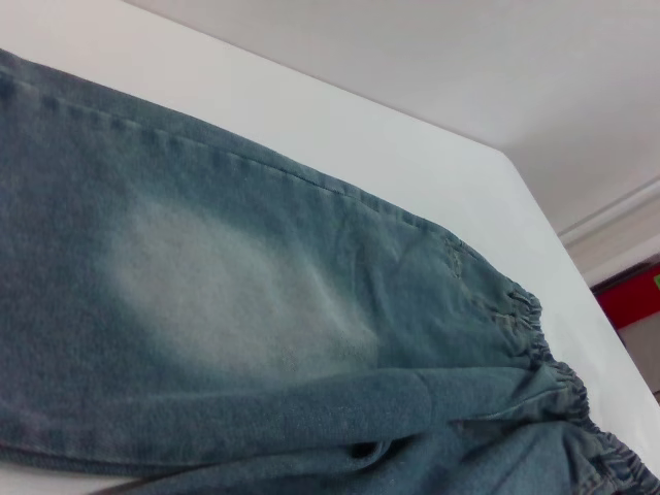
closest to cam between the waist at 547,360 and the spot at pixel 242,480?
The spot at pixel 242,480
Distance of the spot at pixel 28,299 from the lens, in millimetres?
232 mm
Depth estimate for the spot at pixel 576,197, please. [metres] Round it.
1.01 m
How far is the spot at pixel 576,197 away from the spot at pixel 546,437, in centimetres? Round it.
67 cm
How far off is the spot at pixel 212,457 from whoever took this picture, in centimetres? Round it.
25 cm
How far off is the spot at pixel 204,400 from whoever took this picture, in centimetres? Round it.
26 cm
